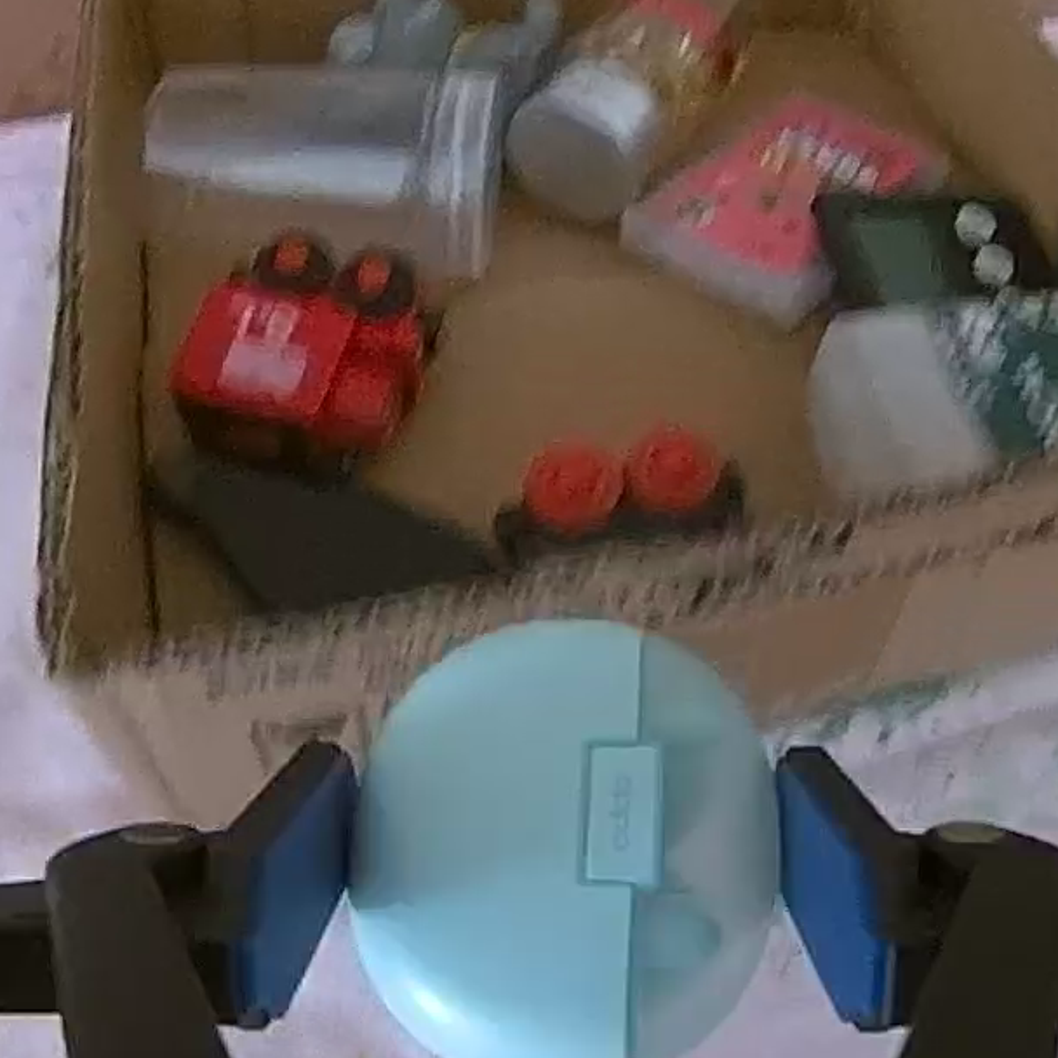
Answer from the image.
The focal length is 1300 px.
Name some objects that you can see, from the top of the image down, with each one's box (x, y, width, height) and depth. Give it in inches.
1. clear plastic cup: [144, 64, 359, 214]; 12.0 in
2. red packet: [621, 96, 324, 229]; 13.1 in
3. black electronic device: [813, 190, 240, 120]; 12.5 in
4. red toy car: [171, 231, 262, 244]; 10.9 in
5. red toy car: [494, 426, 251, 140]; 10.4 in

